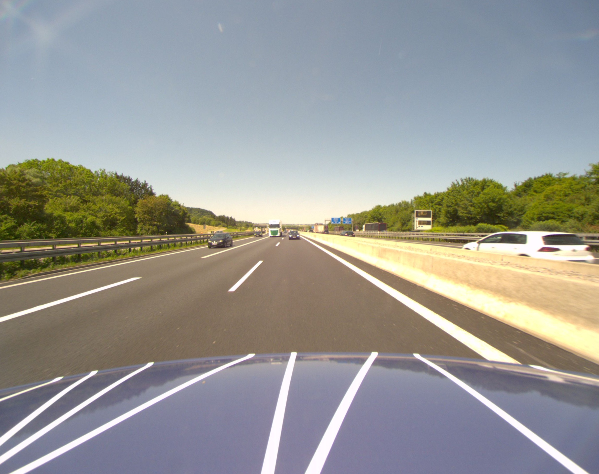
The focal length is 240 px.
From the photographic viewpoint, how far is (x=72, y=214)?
101 ft

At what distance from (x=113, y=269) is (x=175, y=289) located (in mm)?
6880

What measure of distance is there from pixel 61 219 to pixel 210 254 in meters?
26.4

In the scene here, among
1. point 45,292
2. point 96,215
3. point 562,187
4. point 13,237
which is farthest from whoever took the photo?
point 562,187

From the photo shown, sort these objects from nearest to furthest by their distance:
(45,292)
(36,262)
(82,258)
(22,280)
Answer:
1. (45,292)
2. (22,280)
3. (36,262)
4. (82,258)

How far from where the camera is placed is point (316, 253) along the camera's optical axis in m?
16.4

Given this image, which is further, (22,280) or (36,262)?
(36,262)

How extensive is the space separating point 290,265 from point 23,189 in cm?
3452

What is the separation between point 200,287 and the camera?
7156 mm

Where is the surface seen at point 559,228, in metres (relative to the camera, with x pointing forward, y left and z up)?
(19.32, -20.45, 0.65)

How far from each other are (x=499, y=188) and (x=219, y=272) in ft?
183

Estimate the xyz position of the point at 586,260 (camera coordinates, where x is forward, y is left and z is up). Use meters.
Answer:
(6.59, -7.66, -0.62)

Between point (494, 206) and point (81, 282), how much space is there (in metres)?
59.6

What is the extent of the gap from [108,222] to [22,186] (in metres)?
11.8

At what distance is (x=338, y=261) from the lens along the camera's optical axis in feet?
38.9

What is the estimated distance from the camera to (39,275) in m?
9.73

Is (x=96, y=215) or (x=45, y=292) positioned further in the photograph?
(x=96, y=215)

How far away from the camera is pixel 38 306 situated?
5633 millimetres

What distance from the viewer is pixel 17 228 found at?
991 inches

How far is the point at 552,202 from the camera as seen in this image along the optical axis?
4040 centimetres

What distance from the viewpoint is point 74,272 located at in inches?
438

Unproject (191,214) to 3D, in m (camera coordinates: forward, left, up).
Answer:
(64.68, 29.79, 6.10)

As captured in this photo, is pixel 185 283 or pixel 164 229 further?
pixel 164 229
